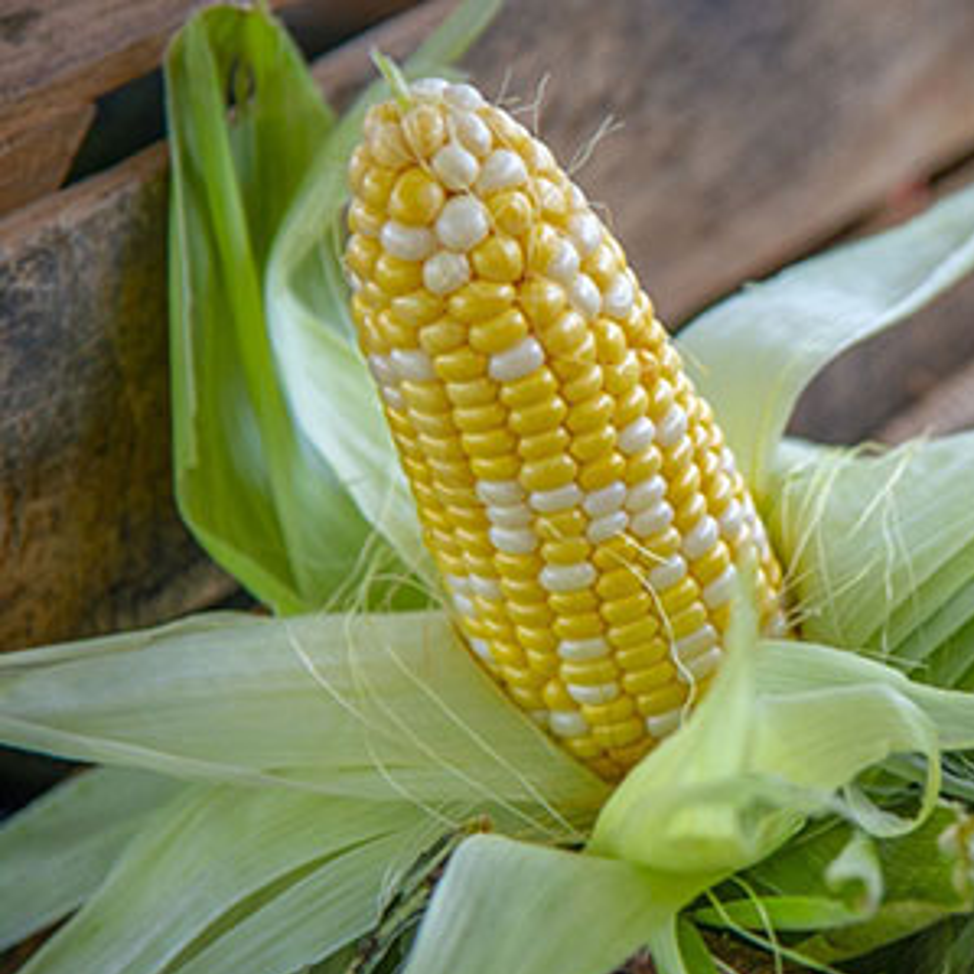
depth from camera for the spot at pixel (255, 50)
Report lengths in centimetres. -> The estimated depth of the spot at pixel (255, 50) from the camera is 70.8 centimeters.
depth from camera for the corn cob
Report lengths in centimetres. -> The estimated depth of the corn cob from the camera is 61.1 centimeters.
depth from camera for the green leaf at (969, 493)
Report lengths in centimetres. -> The estimated depth of the green leaf at (969, 493) from the camera is 66.8 centimeters.
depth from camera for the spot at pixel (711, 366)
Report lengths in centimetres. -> The estimated depth of the spot at pixel (711, 366) from the camera is 69.5 centimeters.
